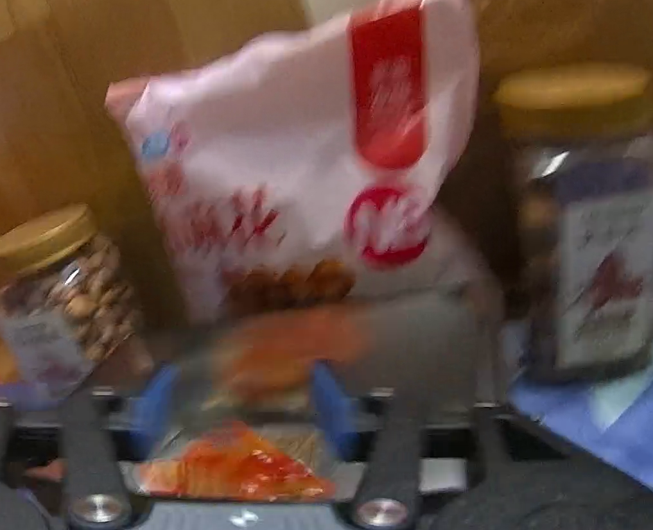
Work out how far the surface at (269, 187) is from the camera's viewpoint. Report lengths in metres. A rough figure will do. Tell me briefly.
0.25 m.

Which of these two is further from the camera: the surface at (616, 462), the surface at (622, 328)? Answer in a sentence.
My answer is the surface at (622, 328).

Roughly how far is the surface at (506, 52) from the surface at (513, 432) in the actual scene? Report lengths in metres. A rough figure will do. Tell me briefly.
Looks like 0.25 m.

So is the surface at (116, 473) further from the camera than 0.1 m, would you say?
no

